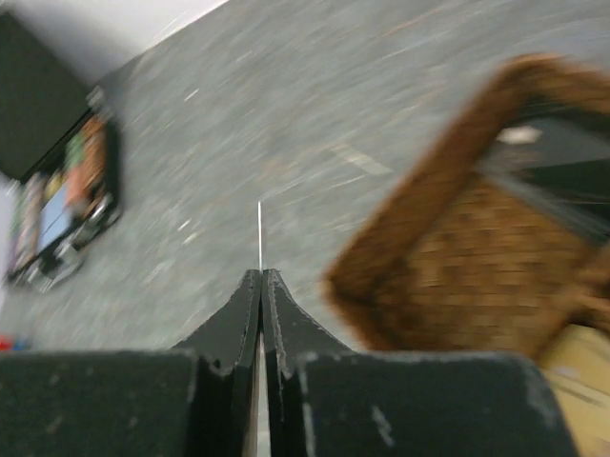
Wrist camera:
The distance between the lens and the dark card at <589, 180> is 9.5 in.
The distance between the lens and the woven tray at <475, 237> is 11.8 in.
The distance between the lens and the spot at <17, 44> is 23.2 in.
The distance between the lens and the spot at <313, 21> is 18.7 in.
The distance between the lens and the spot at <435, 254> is 12.3 in.
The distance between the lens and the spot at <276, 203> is 16.4 in.
